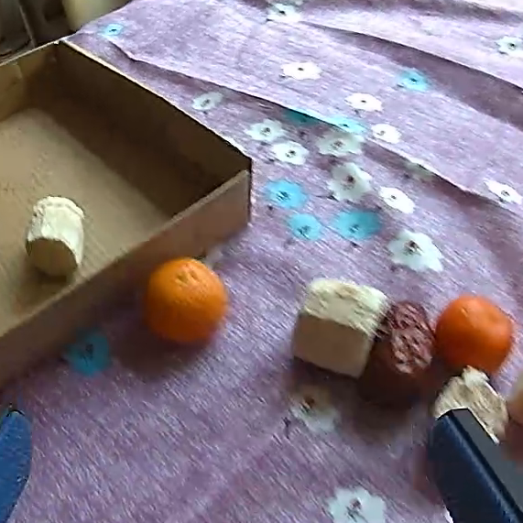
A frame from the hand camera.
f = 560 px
Quick check: is the pale sugarcane chunk at (341, 313) less than 1 centimetre wide?
A: No
B: Yes
A
For the pale sugarcane chunk at (341, 313) to end up horizontally centred in the image, which way sideways does it need to move?
A: right
B: left
B
